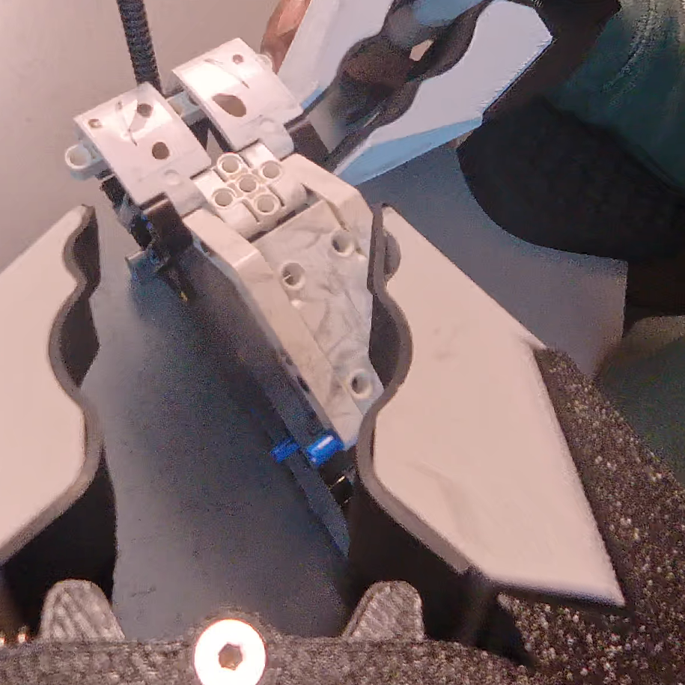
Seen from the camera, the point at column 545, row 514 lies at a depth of 76mm.
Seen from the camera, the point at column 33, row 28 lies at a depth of 213mm.
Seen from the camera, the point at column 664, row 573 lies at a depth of 73mm.
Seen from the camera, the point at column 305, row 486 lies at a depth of 227mm.
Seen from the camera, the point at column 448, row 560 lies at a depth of 71mm.
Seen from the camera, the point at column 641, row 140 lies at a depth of 371mm.
